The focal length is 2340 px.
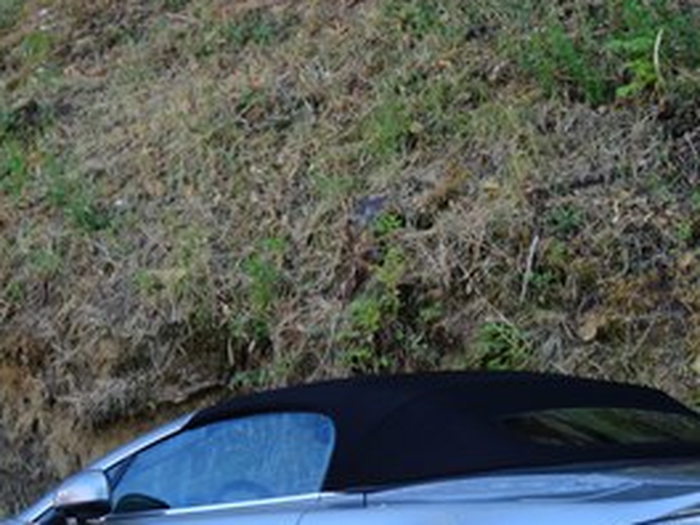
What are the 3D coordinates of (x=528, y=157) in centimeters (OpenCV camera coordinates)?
(94, -55, 1233)

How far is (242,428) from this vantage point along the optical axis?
25.6 ft

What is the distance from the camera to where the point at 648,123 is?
40.0ft

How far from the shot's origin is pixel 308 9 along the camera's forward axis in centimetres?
1502

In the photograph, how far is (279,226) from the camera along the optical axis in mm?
12861

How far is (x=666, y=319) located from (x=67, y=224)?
13.9 ft

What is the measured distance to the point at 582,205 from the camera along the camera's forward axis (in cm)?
1183

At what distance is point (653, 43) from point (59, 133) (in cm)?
425

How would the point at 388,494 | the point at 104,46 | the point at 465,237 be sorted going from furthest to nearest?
the point at 104,46 > the point at 465,237 > the point at 388,494

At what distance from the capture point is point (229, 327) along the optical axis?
12.5 meters

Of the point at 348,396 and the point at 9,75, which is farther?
the point at 9,75

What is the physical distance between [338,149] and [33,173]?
233cm

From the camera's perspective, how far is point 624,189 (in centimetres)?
1183

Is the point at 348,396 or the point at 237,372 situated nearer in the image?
the point at 348,396

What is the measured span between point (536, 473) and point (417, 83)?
21.7ft

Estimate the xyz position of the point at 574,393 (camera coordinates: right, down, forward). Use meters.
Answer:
(0.75, 0.44, 7.88)

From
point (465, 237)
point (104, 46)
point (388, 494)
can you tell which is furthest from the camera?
point (104, 46)

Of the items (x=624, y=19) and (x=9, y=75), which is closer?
(x=624, y=19)

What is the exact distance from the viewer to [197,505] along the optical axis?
25.2 ft

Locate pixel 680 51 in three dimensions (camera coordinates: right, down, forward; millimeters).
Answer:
(1761, -1124, 12522)

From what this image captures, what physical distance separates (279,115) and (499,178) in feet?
6.78

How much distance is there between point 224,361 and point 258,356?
245 mm

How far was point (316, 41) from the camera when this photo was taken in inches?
572
